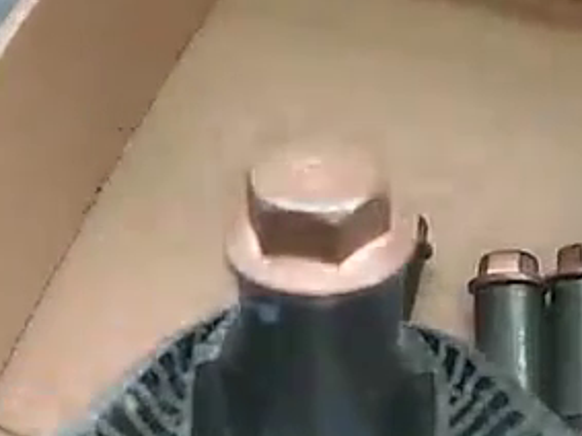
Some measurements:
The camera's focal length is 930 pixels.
1. Judging from the image, how far is the box at pixel [50, 83] from the dark sleeve at pixel [319, 402]? Answer in centimeters.
about 17 centimetres
2. Does the camera see the box at pixel [50, 83] from a shorter distance than the dark sleeve at pixel [319, 402]?
nope
3. Camera-wise, the spot at pixel [414, 430] or the spot at pixel [474, 241], which is closer?
the spot at pixel [414, 430]
4. what's the real distance the spot at pixel [515, 75] to the spot at pixel [62, 46]
Answer in centimeters.
about 13 centimetres
